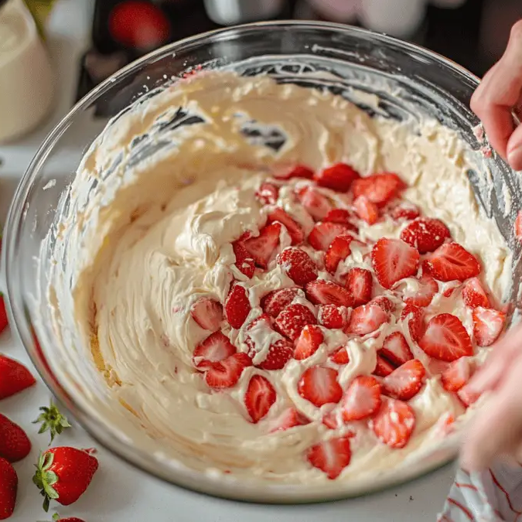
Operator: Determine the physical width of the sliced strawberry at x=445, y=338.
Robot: About 26 millimeters.
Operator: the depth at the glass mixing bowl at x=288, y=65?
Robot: About 624 millimeters.
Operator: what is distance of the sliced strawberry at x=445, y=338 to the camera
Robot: About 562 millimeters.
